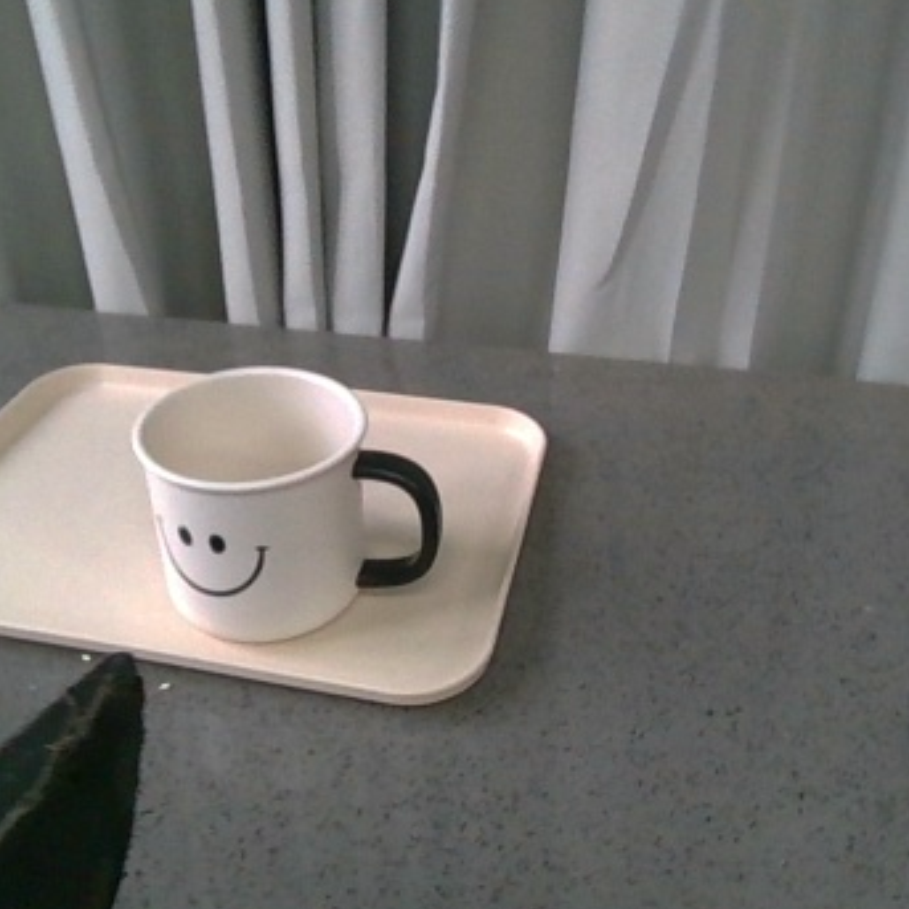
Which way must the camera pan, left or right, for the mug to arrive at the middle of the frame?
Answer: left
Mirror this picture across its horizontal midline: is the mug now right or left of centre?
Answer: left
